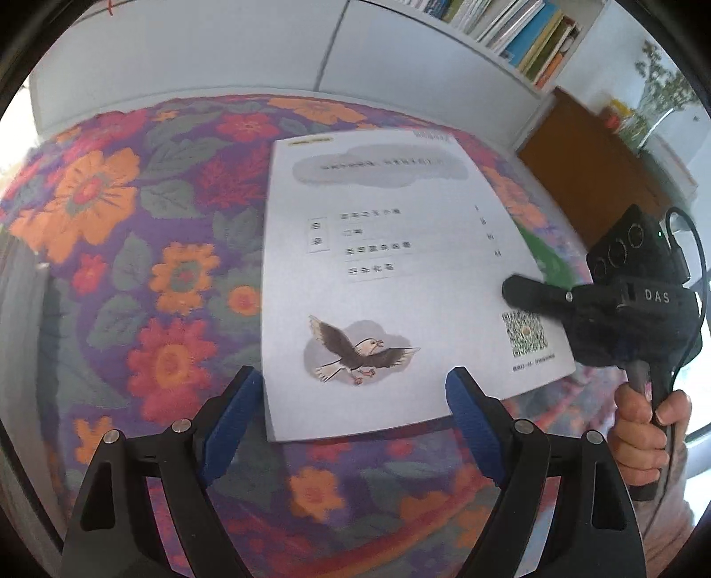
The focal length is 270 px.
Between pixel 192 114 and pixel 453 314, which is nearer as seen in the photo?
pixel 453 314

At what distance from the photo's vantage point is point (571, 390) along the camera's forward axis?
17.7 cm

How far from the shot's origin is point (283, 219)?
0.157 metres

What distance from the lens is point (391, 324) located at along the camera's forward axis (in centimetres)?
12.9

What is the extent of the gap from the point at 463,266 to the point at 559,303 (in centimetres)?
6.0

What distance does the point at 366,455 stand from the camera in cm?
11.0

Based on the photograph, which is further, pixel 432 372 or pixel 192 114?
pixel 192 114

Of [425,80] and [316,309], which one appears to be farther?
[425,80]

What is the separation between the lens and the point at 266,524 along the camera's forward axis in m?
0.080

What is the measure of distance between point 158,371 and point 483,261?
17.9 cm

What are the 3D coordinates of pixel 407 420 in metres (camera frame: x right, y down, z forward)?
(0.024, 0.055, 0.111)

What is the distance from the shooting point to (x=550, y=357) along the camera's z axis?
127 millimetres

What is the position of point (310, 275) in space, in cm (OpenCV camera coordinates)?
(-2.1, -1.1, 13.8)

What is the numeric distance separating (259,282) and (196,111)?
9.00 inches

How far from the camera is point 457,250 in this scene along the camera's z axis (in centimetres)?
14.8

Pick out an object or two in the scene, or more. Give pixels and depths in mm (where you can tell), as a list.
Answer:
- thin white book (391, 284): 138 mm
- green book (549, 258): 254 mm
- floral tablecloth (133, 248): 118 mm
- brown cabinet (586, 169)

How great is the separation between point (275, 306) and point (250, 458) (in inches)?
2.85

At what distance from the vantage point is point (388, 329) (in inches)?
5.03
